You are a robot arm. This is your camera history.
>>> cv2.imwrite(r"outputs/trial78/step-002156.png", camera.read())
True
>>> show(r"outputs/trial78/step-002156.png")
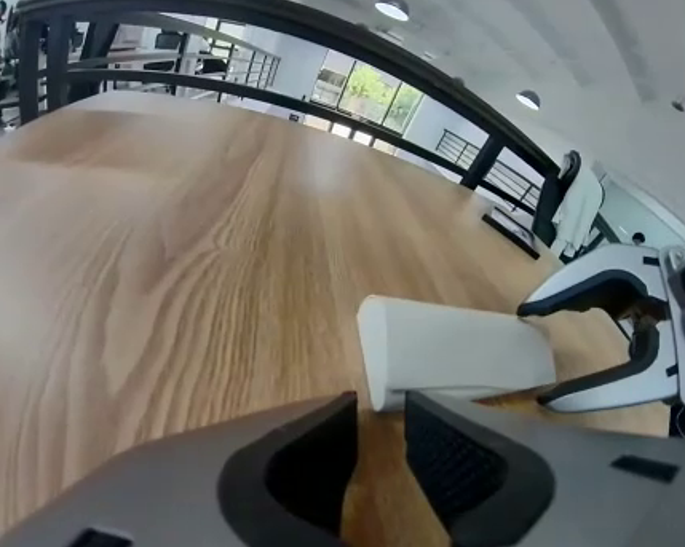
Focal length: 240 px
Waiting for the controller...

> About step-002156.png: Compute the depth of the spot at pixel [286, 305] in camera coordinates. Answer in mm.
148
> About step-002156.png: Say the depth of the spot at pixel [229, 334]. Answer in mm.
123
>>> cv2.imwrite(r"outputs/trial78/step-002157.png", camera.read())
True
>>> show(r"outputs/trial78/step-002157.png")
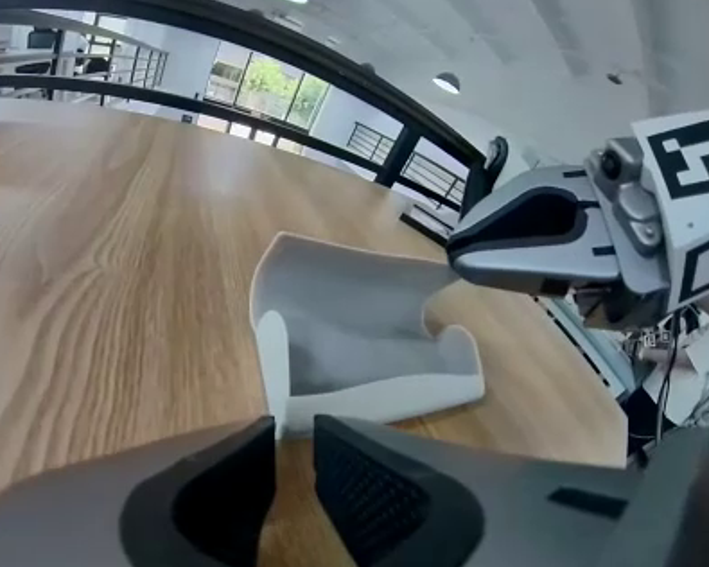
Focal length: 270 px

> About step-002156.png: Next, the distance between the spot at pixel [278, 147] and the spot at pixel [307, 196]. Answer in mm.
147
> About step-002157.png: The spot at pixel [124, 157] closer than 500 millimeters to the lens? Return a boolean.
True
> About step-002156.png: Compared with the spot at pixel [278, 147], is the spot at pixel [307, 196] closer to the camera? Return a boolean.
True
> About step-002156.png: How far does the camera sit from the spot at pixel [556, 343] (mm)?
205
